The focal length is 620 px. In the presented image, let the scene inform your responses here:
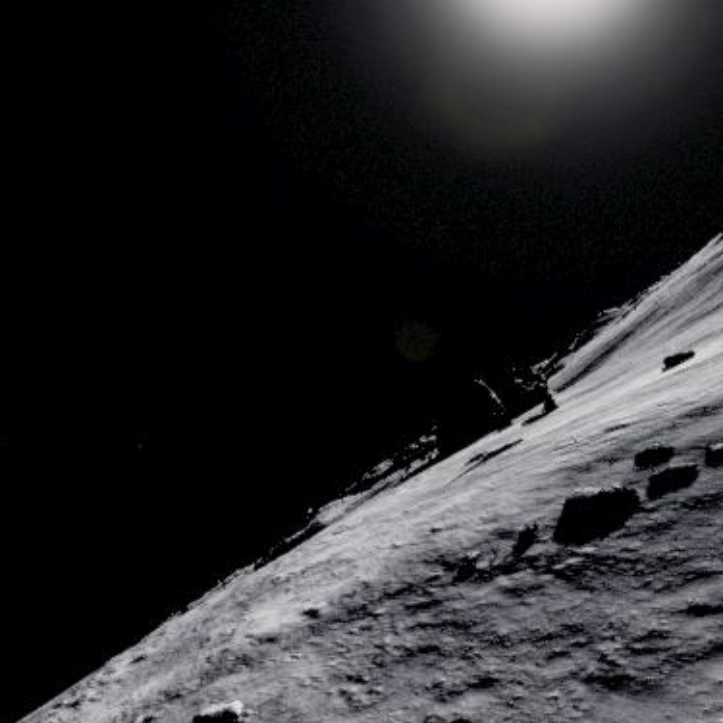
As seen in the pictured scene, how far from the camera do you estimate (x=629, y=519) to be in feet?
44.2

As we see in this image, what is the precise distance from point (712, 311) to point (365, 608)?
66905mm

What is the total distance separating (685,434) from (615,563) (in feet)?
22.3

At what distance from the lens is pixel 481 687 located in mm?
9616

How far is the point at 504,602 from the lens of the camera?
12.3 m

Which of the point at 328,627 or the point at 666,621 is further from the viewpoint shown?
the point at 328,627

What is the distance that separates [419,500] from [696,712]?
25945mm

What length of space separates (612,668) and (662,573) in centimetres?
274

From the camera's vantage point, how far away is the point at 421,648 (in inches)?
469

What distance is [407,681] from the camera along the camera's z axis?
428 inches

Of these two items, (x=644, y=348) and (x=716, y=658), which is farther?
(x=644, y=348)

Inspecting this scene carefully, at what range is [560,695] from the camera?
8522 mm

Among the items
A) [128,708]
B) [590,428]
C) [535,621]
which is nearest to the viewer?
[535,621]

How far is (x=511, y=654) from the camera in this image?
33.5 ft

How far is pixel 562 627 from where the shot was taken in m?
10.3

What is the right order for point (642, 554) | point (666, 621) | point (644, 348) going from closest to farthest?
point (666, 621)
point (642, 554)
point (644, 348)

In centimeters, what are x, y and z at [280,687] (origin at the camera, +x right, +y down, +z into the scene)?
(-182, 737, 1297)

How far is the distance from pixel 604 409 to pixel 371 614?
19.5 m

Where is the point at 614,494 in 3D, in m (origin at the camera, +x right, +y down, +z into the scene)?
(6.19, 3.35, 14.61)

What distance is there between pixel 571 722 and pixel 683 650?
1.99 metres

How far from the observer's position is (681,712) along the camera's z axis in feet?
23.5

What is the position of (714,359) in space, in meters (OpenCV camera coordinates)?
(16.70, 0.14, 28.99)
